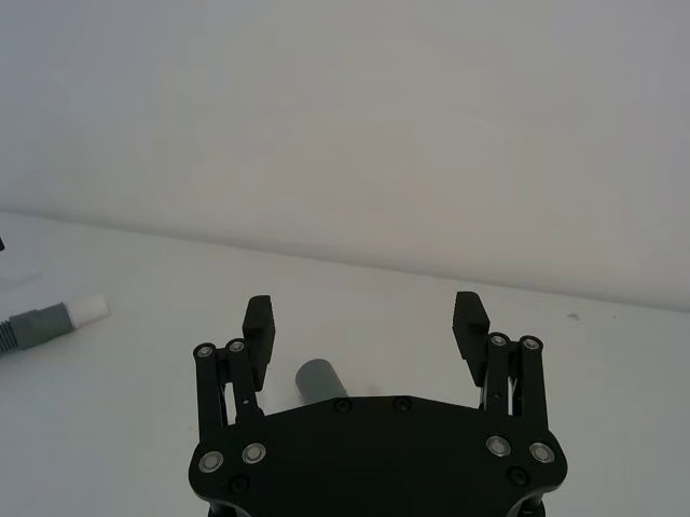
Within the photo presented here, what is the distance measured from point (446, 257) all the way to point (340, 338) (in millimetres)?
162

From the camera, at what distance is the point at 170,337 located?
0.378 meters

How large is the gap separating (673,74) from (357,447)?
0.406 metres

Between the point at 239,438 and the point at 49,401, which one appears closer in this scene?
the point at 239,438

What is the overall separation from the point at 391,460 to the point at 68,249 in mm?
516

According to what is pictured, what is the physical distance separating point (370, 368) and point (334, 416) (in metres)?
0.240

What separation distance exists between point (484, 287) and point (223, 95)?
34.5cm

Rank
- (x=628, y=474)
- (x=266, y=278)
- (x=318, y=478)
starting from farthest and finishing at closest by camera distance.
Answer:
(x=266, y=278) → (x=628, y=474) → (x=318, y=478)

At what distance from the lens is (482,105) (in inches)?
14.92

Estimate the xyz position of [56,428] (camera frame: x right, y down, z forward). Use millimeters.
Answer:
(-200, 117, 289)

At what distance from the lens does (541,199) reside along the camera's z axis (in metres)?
0.415

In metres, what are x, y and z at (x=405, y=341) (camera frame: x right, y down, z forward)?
(0.053, 0.075, 0.380)

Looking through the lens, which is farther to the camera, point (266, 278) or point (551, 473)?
point (266, 278)

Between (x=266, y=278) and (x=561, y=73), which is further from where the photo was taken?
(x=266, y=278)

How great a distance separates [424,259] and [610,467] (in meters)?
0.263

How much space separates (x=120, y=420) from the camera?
11.69 inches

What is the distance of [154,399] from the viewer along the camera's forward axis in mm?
317

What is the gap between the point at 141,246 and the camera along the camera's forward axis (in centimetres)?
50.0

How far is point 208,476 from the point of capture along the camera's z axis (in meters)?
0.100

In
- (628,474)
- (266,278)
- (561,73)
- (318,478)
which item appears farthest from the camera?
(266,278)

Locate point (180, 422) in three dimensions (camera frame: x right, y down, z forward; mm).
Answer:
(-118, 116, 297)

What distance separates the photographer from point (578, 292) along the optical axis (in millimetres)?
467

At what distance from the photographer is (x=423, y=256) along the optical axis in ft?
1.561
